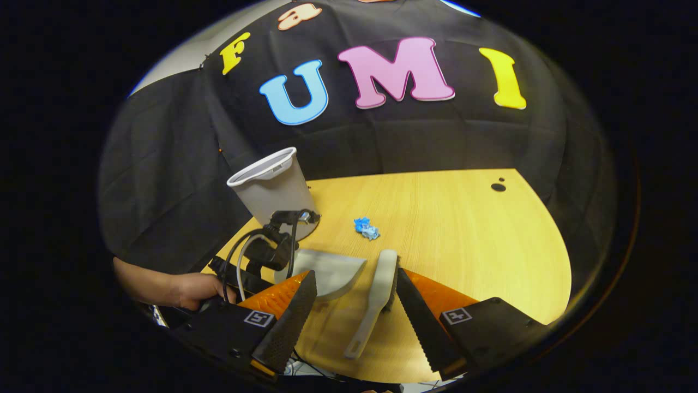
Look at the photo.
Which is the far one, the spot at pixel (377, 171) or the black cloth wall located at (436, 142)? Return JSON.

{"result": "spot at pixel (377, 171)"}

